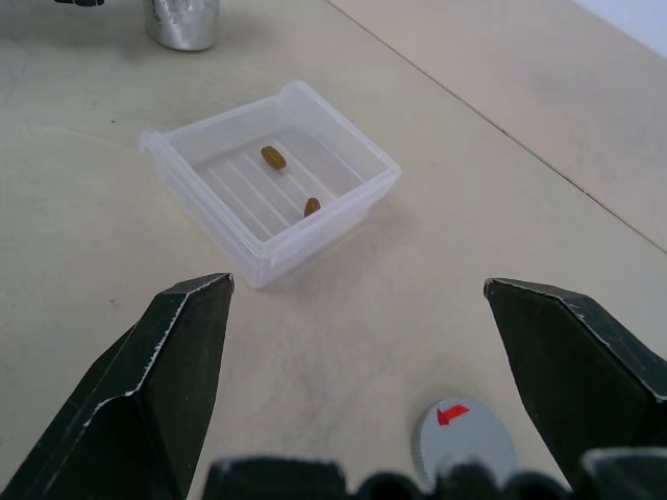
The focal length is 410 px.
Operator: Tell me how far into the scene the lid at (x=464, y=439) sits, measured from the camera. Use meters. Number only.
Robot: 0.198
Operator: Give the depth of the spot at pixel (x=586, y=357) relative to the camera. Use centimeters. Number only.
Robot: 6.8
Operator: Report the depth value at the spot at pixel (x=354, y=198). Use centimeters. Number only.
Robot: 23.5
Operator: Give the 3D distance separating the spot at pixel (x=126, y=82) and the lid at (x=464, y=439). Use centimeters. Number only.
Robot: 30.7
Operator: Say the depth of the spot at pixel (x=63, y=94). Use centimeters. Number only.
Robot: 26.4
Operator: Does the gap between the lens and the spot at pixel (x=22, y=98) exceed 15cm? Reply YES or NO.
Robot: YES
